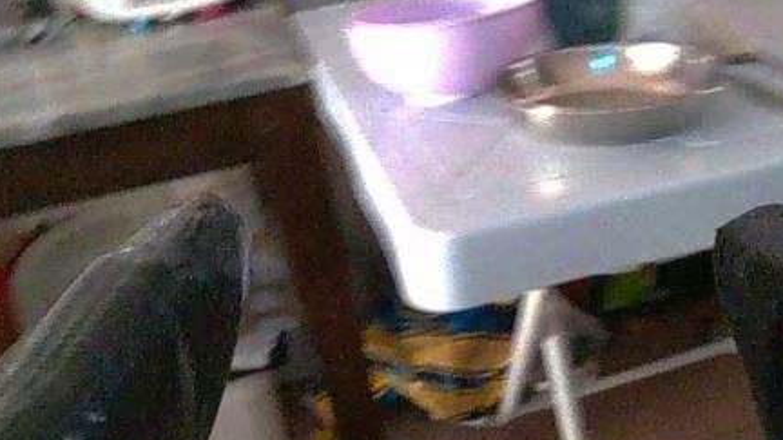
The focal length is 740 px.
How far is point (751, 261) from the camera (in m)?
0.090
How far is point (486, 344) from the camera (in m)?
0.991
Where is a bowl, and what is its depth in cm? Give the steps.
Position in the image: (437, 46)
Opposite edges: (358, 60), (547, 28)
Size in pixels = √((547 − 358)² + (60 − 28)²) = 192 px
Physical size ≈ 13.5 cm
Distance from the camera = focal length × physical size ÷ size in pixels = 740 × 13.5 ÷ 192 = 52.0 cm
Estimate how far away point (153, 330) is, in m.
0.071
